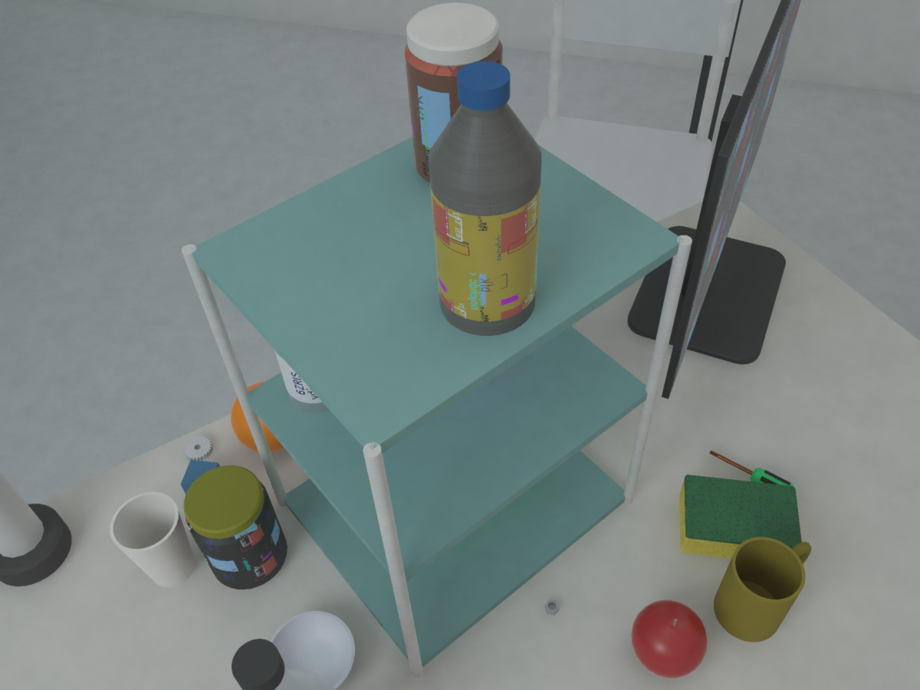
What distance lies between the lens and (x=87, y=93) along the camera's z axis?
126.29 inches

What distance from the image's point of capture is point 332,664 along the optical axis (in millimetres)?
826

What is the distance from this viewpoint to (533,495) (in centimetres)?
93.3

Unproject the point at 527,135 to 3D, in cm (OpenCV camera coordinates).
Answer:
(4.0, -12.5, 50.6)

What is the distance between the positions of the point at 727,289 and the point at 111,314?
1.888 m

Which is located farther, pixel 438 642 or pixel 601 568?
pixel 601 568

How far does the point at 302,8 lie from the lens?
3.438m

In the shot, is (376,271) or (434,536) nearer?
(376,271)

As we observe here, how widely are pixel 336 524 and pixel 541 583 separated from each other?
228 millimetres

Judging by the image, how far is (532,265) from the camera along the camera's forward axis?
566mm

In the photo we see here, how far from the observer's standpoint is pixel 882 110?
2958 millimetres

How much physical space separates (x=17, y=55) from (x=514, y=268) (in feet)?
11.693

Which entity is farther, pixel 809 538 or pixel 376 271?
pixel 809 538

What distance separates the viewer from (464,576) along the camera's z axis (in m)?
0.874

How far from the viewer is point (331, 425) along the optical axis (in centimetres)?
77.6

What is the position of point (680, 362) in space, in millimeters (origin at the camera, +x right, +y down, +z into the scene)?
(238, 19, 918)

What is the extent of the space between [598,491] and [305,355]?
0.459m

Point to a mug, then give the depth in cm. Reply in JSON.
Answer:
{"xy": [766, 579], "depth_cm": 84.9}

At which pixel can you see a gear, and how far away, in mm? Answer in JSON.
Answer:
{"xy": [198, 444], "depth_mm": 997}
